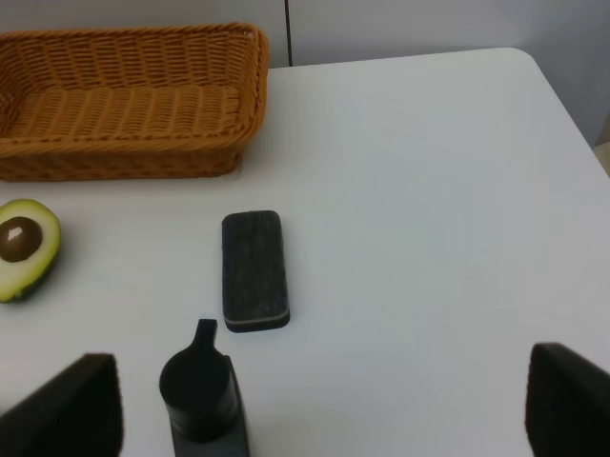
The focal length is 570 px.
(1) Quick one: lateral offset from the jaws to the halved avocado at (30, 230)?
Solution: Left by 21.2 centimetres.
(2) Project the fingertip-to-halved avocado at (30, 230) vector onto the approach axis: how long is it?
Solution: 31.3 centimetres.
